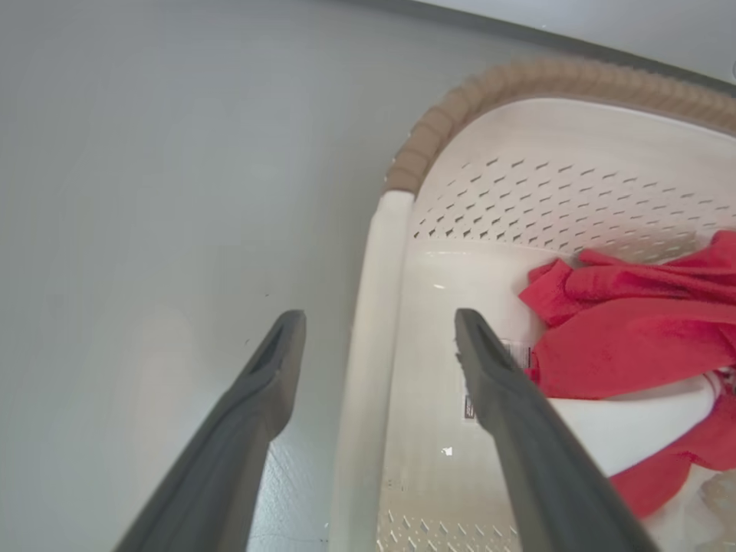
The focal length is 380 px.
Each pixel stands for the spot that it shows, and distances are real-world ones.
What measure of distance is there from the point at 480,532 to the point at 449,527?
0.021 m

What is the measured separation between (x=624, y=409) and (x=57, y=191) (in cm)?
35.6

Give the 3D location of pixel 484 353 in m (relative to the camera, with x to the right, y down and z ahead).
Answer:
(0.027, 0.018, 0.084)

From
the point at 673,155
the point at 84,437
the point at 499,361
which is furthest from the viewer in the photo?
the point at 84,437

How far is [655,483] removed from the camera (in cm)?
18.5

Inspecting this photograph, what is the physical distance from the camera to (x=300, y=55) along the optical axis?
26.4 centimetres

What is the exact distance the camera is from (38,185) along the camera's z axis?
0.232m

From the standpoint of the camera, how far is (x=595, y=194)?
18.8 cm

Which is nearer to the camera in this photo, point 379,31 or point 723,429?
point 723,429

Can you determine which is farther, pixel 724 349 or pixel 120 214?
pixel 120 214

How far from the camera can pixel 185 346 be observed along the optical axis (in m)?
0.239

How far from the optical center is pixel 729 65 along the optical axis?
9.46 inches

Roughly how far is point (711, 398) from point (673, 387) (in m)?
0.020

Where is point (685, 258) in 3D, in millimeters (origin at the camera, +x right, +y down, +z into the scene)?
(186, -10, 204)

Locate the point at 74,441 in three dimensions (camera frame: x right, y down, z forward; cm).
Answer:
(-17.5, 9.9, 22.4)

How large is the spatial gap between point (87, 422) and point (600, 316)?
0.307 m

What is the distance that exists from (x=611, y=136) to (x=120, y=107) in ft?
0.936

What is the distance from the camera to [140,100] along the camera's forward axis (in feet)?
0.803

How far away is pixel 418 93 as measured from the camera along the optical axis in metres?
0.277

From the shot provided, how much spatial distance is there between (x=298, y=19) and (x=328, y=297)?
204mm

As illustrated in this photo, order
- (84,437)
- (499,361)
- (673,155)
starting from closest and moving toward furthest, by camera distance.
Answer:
(499,361) → (673,155) → (84,437)

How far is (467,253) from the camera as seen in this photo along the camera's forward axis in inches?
10.08

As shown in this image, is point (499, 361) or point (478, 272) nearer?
point (499, 361)
